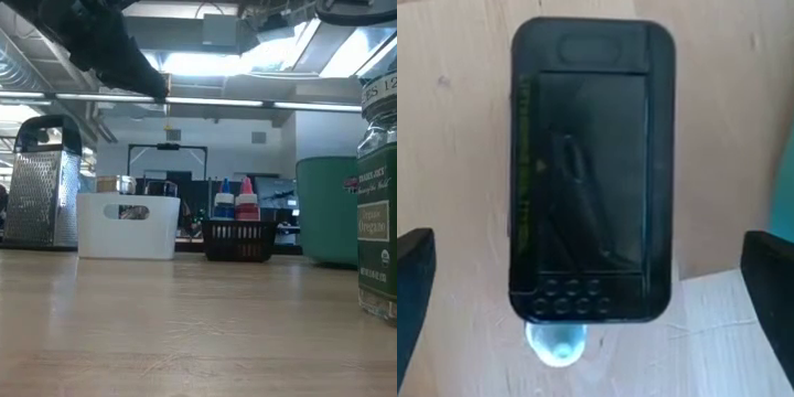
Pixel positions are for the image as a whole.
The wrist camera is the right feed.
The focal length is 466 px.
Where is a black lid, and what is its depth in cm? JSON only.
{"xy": [593, 168], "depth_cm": 8.2}
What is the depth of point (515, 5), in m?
0.16
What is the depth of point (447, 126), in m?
0.16
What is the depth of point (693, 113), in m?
0.17
